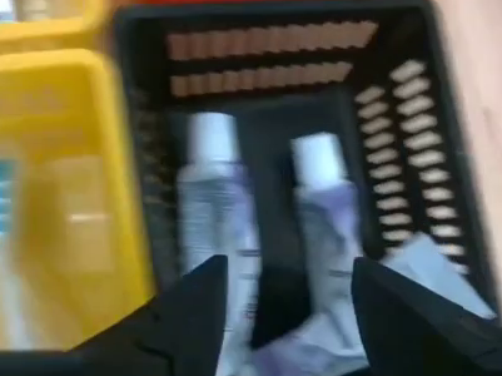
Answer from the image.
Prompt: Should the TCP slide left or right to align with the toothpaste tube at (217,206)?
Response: left

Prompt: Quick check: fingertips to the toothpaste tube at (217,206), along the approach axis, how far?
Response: 4.3 cm

